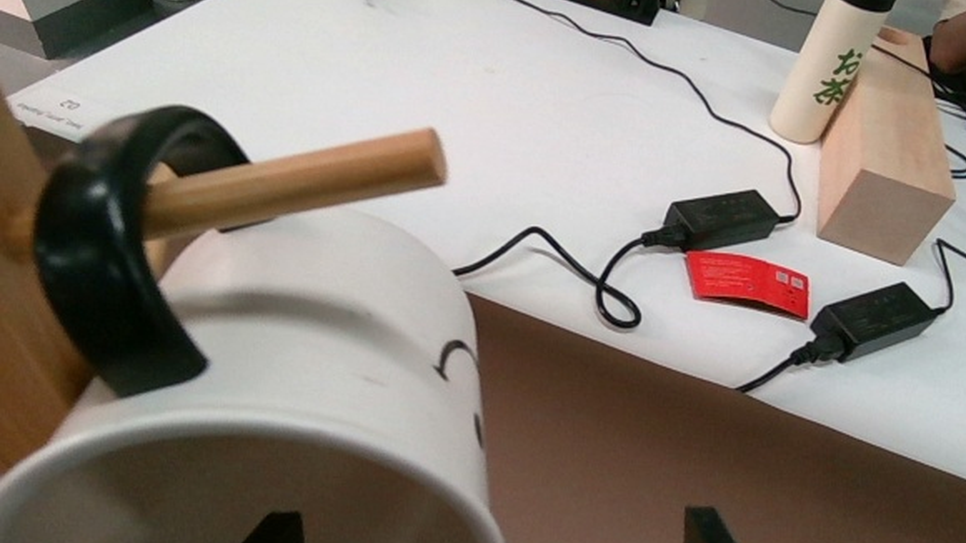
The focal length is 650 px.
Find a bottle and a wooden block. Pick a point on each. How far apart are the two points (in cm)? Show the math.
Bottle: pixel (853, 14), depth ~ 68.5 cm
Wooden block: pixel (886, 189), depth ~ 61.3 cm
Offset across the image ~ 19.8 cm
Depth offset = 68.5 - 61.3 = 7.2 cm
Straight-line distance = sqrt(offset across the image**2 + depth offset**2) = sqrt(19.8**2 + 7.2**2) = 21.1 cm
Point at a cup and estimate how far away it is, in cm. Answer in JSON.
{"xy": [330, 410], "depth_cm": 10.8}
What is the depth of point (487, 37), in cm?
84.2
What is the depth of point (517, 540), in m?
0.39
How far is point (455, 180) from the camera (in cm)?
63.4
